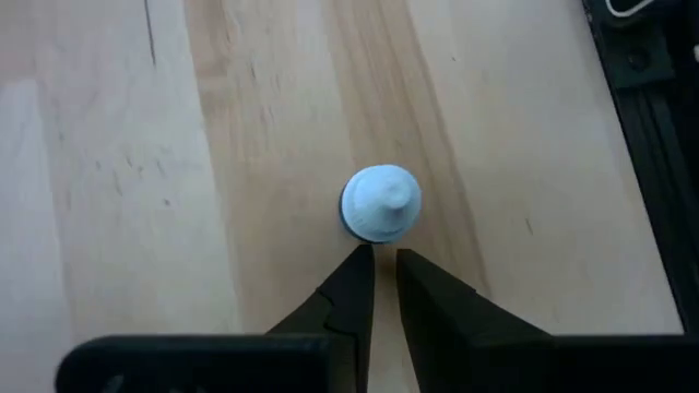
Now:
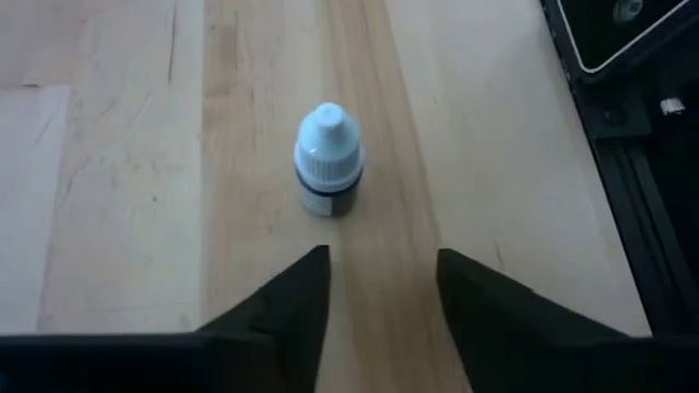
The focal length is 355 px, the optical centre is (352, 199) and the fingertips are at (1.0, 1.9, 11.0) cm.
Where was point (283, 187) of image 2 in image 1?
[304, 175]
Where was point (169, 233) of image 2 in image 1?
[191, 237]
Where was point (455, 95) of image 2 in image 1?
[472, 48]
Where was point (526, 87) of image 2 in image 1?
[545, 34]
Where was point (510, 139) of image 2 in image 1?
[531, 95]
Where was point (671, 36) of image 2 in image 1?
out of view
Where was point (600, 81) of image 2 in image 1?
[629, 25]
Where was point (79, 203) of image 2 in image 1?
[83, 214]
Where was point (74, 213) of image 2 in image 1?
[82, 226]
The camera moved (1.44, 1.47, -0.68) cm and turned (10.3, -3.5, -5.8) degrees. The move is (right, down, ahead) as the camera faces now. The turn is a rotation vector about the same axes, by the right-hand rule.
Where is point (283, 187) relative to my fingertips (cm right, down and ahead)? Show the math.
In image 1: (304, 175)
Lens distortion: small
Without the rotation = (304, 175) rotated by (-10.3, 3.5, 5.8) degrees = (325, 235)
Shift in y = 235 - 187 = 48 px
Pixels from centre = 235 - 199 = 36 px
Depth = (focal length * move down - pixels from centre * move ahead) / shift = (355 * 1.47 - 36 * (-0.68)) / 48 = (521.85 - (-24.48)) / 48 = 546.33 / 48 = 11.4 cm
Right of the camera = (x - centre x) * depth / focal length = (283 - 352) * 11.4 / 355 = -2.2 cm
Down from the camera = (y - centre y) * depth / focal length = (187 - 199) * 11.4 / 355 = -0.4 cm
Offset = (right, down, depth) - fingertips = (-2.2, -0.4, 11.4) - (1.0, 1.9, 11.0) = (-3.2, -2.3, 0.4) cm
Is that point where the fingertips would close? no
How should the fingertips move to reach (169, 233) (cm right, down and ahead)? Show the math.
In image 1: (191, 237)
Lens distortion: small
Without the rotation = (191, 237) rotated by (-10.3, 3.5, 5.8) degrees = (206, 286)
Shift in y = 286 - 233 = 53 px
Pixels from centre = 286 - 199 = 87 px
Depth = (focal length * move down - pixels from centre * move ahead) / shift = (355 * 1.47 - 87 * (-0.68)) / 53 = (521.85 - (-59.16)) / 53 = 581.01 / 53 = 11.0 cm
Right of the camera = (x - centre x) * depth / focal length = (169 - 352) * 11.0 / 355 = -5.7 cm
Down from the camera = (y - centre y) * depth / focal length = (233 - 199) * 11.0 / 355 = 1.1 cm
Offset = (right, down, depth) - fingertips = (-5.7, 1.1, 11.0) - (1.0, 1.9, 11.0) = (-6.7, -0.8, 0.0) cm
Is that point where the fingertips would close? no
